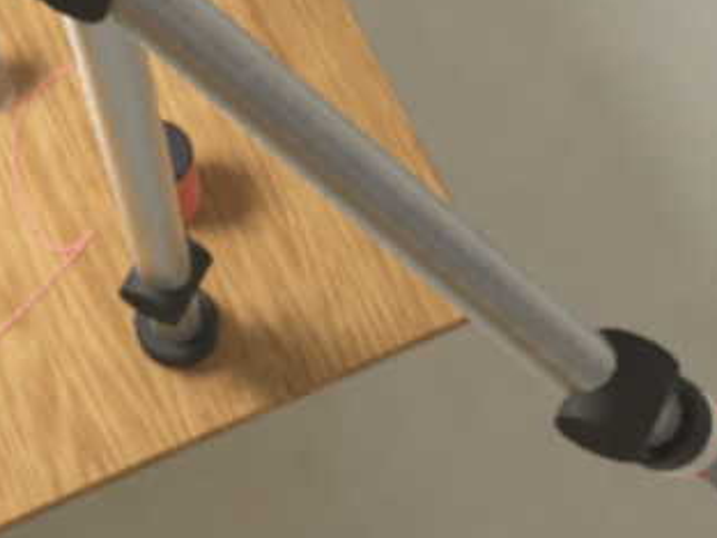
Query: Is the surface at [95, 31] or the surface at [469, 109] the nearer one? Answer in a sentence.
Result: Out of the surface at [95, 31] and the surface at [469, 109], closest to the camera is the surface at [95, 31].
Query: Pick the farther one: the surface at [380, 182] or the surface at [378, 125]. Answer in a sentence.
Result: As for the surface at [380, 182] and the surface at [378, 125], the farther away is the surface at [378, 125].
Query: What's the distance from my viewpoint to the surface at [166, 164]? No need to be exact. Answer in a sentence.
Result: The surface at [166, 164] appears at a camera distance of 1.3 m.
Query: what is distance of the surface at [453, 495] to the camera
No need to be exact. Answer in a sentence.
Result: From where the picture was taken, the surface at [453, 495] is about 2.4 m away.
